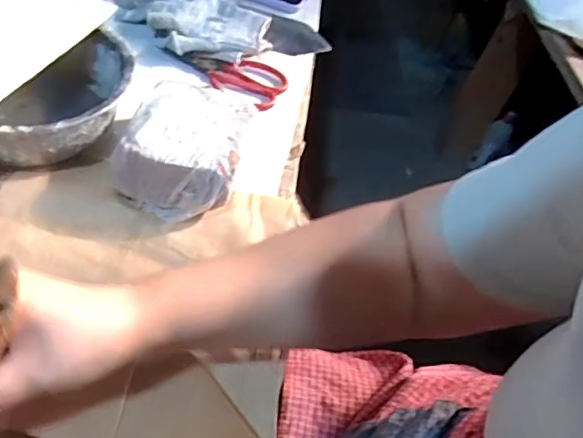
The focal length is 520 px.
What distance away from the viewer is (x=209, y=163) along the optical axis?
46.7 centimetres

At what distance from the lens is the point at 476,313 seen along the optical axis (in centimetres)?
35.0

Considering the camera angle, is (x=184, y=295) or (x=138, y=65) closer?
(x=184, y=295)

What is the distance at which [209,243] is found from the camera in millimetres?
479

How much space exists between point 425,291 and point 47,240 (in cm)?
31.9

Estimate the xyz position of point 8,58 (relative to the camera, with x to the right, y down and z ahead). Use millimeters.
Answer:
(-338, -194, 574)

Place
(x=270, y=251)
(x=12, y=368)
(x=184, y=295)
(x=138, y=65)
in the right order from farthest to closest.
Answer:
(x=138, y=65) > (x=270, y=251) > (x=184, y=295) > (x=12, y=368)

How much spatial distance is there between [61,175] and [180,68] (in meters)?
0.258

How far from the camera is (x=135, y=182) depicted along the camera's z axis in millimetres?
472

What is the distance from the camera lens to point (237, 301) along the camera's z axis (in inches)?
11.63

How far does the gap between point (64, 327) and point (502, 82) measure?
5.296ft

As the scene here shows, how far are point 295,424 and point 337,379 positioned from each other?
6.9 cm

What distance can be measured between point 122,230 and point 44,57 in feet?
0.871

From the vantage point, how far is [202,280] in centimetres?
29.5

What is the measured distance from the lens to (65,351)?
23.5 cm

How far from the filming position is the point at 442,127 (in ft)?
5.724

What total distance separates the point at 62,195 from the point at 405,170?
145.3cm

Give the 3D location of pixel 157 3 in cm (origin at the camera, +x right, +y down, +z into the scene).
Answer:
(-19.0, -29.7, 72.0)

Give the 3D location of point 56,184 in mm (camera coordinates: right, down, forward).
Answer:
(-237, -36, 486)

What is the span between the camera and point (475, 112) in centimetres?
171.1

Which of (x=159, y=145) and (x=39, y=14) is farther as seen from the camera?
(x=39, y=14)

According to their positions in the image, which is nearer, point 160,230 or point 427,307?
point 427,307

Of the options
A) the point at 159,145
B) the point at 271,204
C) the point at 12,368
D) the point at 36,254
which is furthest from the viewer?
the point at 271,204
